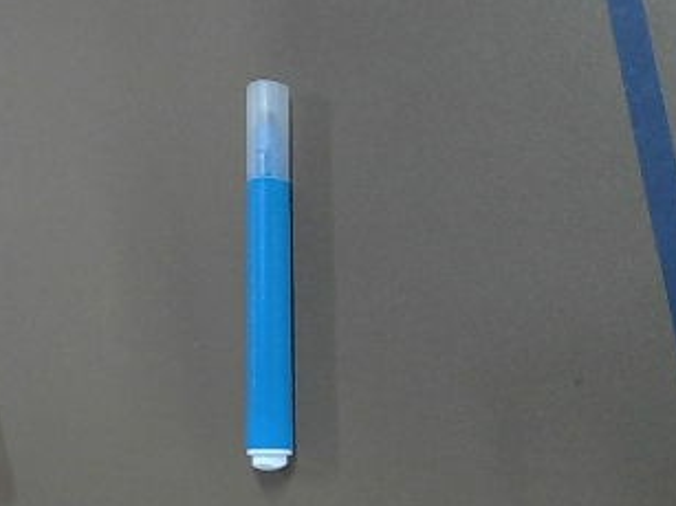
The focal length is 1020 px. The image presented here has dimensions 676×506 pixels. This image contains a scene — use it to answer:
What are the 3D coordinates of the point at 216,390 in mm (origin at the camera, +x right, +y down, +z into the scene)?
(-42, 48, 350)

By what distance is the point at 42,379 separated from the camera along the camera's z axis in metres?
0.375

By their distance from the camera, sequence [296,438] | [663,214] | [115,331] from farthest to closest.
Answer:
[115,331]
[296,438]
[663,214]

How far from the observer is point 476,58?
1.139ft

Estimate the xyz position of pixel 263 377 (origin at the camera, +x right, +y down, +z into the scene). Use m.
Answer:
(-0.025, 0.041, 0.331)

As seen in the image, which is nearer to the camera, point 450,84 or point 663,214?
point 663,214

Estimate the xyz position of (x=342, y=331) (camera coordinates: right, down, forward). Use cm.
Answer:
(0.1, 2.6, 34.0)

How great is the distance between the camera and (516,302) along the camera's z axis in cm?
32.3

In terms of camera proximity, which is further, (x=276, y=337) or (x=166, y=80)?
(x=166, y=80)

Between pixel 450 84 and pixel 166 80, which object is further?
pixel 166 80

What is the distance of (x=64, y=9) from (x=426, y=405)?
22.0 centimetres

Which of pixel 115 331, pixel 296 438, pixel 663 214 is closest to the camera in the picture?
pixel 663 214

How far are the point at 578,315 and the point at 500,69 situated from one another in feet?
0.280

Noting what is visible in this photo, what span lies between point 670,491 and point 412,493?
0.245ft

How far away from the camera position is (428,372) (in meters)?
0.327

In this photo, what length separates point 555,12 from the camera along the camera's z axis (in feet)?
1.121

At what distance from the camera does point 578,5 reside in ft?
1.114

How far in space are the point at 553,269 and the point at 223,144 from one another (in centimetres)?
12.7

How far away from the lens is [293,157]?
36.0 cm

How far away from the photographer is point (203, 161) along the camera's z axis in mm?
373

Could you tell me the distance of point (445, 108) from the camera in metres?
0.346

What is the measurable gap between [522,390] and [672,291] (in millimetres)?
52

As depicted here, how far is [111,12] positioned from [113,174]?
0.221ft
